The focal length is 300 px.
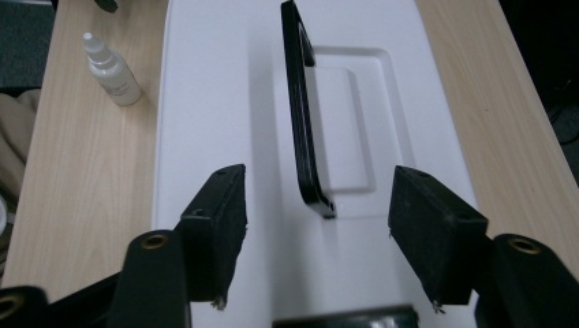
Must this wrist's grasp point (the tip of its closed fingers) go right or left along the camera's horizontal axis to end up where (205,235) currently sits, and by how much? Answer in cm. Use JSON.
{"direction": "left", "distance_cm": 2.8}

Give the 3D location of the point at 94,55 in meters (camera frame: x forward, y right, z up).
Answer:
(0.248, -0.163, 0.091)

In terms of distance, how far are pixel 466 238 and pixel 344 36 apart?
0.17 metres

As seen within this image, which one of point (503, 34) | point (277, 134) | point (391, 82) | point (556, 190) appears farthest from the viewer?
point (503, 34)

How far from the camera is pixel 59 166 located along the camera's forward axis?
28.2 centimetres

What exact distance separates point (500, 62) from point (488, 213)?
0.734 ft

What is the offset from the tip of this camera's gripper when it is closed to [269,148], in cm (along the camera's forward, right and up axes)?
(5.5, -2.0, 1.5)

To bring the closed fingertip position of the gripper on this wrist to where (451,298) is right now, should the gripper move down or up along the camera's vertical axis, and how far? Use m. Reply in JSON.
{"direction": "down", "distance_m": 0.028}

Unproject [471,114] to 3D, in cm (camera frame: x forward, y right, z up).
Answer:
(37.2, 23.1, 6.3)

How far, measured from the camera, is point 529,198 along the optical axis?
0.35 meters

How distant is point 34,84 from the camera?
948mm

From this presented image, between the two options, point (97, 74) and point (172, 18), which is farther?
point (97, 74)

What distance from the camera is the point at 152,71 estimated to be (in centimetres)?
32.7

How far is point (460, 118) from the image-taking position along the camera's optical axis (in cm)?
36.8

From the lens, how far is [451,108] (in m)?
0.37

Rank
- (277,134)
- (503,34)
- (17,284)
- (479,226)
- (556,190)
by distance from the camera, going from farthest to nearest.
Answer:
1. (503,34)
2. (556,190)
3. (17,284)
4. (277,134)
5. (479,226)

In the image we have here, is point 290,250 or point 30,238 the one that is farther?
point 30,238

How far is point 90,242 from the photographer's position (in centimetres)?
26.5

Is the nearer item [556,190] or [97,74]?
[97,74]

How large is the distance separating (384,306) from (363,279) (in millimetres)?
16

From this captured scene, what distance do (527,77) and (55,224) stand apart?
0.59 meters

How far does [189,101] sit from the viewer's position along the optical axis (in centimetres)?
16.9

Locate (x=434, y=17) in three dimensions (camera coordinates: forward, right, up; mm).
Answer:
(418, 207, 208)

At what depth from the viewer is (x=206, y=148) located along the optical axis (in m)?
0.16

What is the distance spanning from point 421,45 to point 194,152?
17.3cm

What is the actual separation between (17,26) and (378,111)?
1355 mm

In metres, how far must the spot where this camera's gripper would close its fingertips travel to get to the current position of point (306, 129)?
0.02
